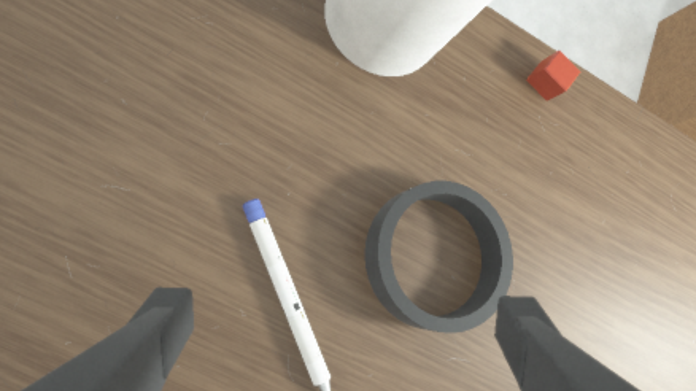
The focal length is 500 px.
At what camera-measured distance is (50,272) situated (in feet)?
0.878

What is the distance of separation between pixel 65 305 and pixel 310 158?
15.7cm

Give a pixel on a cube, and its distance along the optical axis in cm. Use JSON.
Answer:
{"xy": [553, 75], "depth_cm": 36.2}

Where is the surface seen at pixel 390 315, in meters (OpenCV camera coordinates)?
(0.026, 0.074, 0.319)

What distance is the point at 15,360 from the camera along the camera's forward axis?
0.843 ft

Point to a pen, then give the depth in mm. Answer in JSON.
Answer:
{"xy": [288, 298], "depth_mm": 292}

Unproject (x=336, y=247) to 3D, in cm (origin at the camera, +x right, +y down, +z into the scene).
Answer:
(-0.7, 3.2, 31.6)

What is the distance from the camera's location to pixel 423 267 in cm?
33.1

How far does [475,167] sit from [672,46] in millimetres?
1349

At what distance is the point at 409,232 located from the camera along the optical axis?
0.332 m

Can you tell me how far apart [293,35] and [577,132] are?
9.10 inches

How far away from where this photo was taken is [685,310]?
38.9 cm

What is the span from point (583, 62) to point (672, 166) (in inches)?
42.65

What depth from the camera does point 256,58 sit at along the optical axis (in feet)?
1.055

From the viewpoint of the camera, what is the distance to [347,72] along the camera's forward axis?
0.339 m

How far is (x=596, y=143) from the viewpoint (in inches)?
15.47
